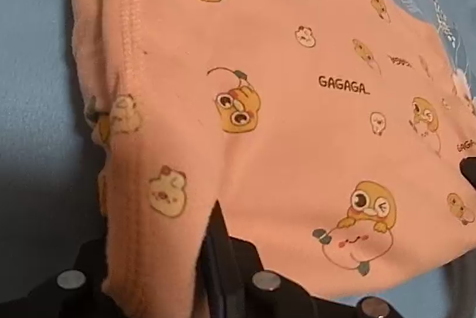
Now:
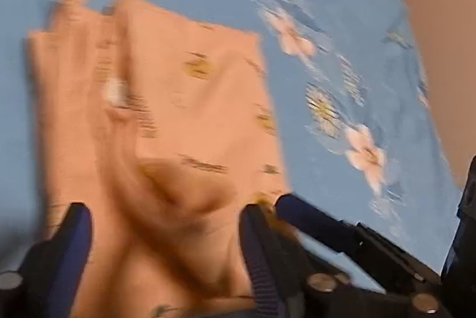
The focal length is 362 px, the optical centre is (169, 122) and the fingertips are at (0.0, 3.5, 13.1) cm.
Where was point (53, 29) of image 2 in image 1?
out of view
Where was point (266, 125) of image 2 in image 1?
[372, 47]
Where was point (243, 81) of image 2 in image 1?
out of view
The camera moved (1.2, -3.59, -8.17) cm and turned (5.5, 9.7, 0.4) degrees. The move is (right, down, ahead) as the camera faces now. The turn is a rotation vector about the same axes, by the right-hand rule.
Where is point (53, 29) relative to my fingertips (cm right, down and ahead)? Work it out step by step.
Match in image 1: out of view, so can't triangulate
Depth by eye ≈ 23.0 cm
Right of the camera ≈ -7.8 cm
Down from the camera ≈ -6.3 cm
Offset = (right, down, depth) - fingertips = (-7.8, -6.3, 23.0) - (0.0, 3.5, 13.1) = (-7.8, -9.8, 9.9) cm
Is that point where the fingertips would close? no
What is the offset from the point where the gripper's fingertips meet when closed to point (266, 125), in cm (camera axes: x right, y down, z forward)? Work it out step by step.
Match in image 1: (372, 47)
Lens distortion: too large to triangulate
Depth by eye ≈ 29.7 cm
Right of the camera = (x - centre x) * depth / focal length = (266 - 169) * 29.7 / 362 = 8.0 cm
Down from the camera = (y - centre y) * depth / focal length = (125 - 122) * 29.7 / 362 = 0.2 cm
Offset = (right, down, depth) - fingertips = (8.0, 0.2, 29.7) - (0.0, 3.5, 13.1) = (8.0, -3.3, 16.6) cm
Is that point where the fingertips would close? no
